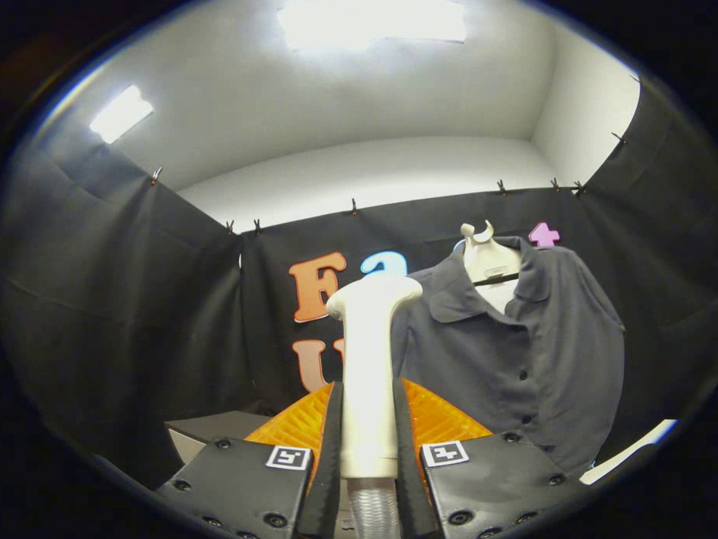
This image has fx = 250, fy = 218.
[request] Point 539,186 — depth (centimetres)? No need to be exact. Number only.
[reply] 108
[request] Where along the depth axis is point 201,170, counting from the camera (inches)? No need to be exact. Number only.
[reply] 84
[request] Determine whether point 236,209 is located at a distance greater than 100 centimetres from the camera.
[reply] yes
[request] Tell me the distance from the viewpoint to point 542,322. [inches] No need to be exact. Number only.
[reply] 13
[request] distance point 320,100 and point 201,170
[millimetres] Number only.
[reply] 1518
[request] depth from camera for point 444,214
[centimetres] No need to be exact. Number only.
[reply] 112
